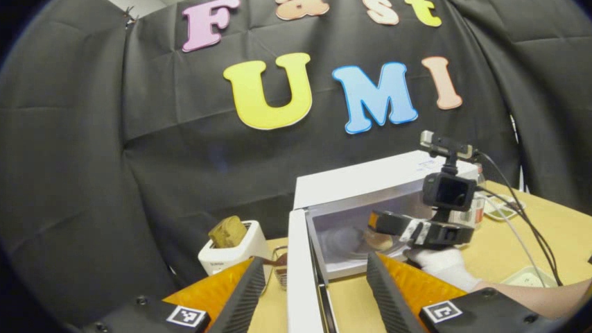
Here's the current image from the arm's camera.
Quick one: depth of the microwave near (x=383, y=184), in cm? 45.9 cm.
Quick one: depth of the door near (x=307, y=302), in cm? 18.0 cm.
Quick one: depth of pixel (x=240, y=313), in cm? 8.6 cm.
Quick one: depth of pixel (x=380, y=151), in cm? 88.8 cm.
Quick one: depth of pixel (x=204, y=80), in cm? 79.1 cm.
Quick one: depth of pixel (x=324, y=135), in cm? 86.0 cm.
